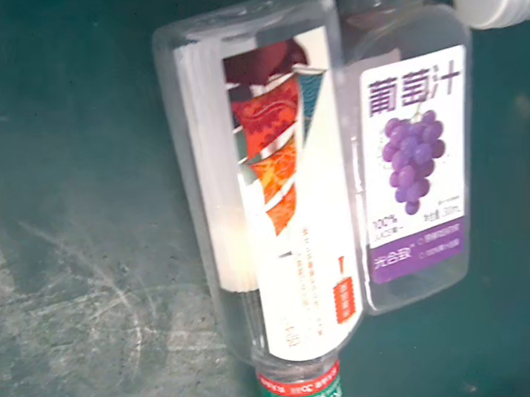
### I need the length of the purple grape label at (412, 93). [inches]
About 3.6 inches.

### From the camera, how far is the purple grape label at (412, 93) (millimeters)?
About 212 millimeters from the camera.

